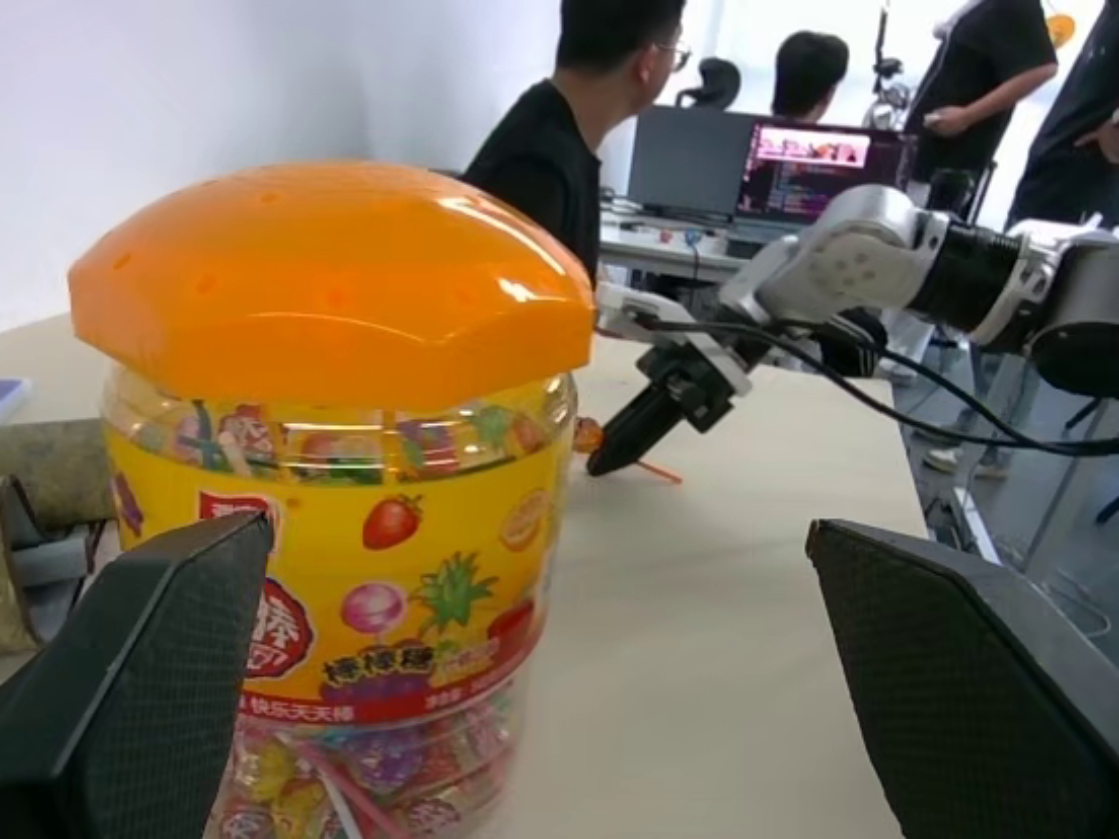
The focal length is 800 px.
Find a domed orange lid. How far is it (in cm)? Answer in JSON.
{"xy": [363, 284], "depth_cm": 16.2}
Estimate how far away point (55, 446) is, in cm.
42.3
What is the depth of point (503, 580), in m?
0.210
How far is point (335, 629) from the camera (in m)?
0.195
